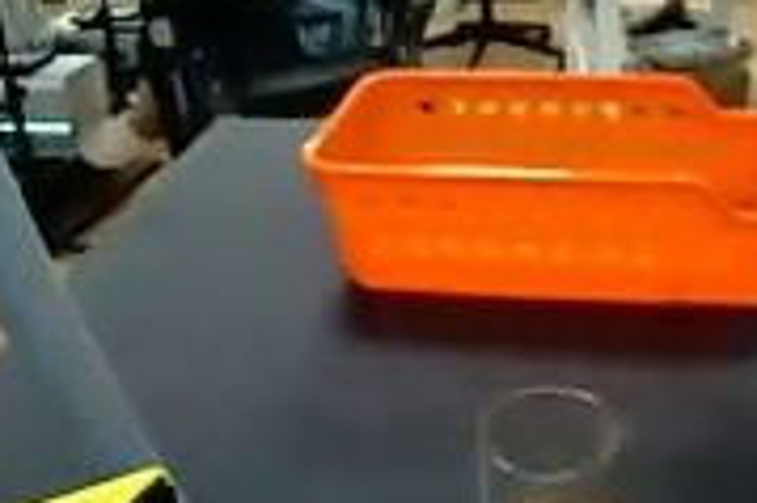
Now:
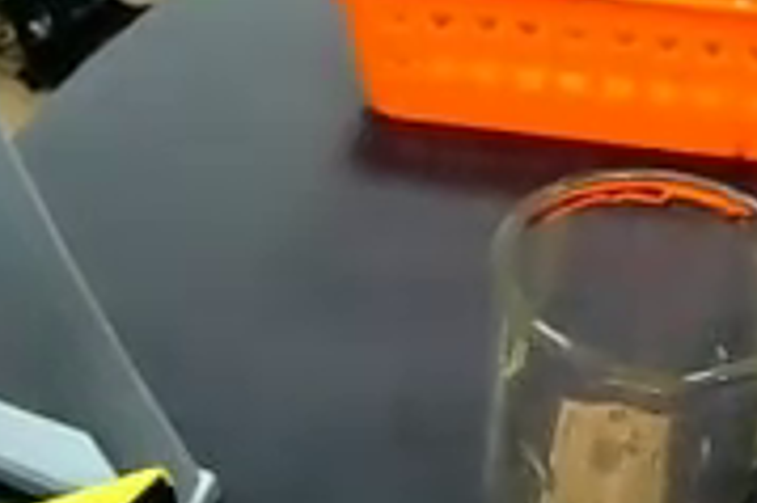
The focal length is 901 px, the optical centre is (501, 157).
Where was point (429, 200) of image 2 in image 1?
[410, 358]
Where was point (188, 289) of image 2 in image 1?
[212, 444]
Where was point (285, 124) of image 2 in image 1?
[279, 297]
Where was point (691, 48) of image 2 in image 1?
[623, 215]
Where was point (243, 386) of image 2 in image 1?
out of view
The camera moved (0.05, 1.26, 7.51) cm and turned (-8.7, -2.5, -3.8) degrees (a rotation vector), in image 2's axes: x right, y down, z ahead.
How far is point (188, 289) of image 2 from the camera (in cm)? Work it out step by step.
In image 1: (212, 444)
Lens distortion: too large to triangulate
Estimated depth ≈ 35.5 cm
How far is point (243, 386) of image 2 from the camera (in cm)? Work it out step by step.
In image 1: out of view, so can't triangulate
Estimated depth ≈ 31.2 cm
